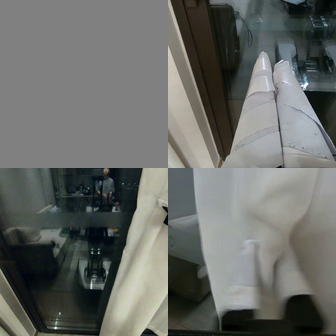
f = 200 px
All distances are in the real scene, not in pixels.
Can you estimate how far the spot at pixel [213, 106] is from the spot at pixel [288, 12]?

0.496 m.

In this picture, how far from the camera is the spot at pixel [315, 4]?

0.588 m.

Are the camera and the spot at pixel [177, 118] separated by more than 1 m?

No.

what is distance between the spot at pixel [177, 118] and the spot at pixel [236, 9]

0.470 m.

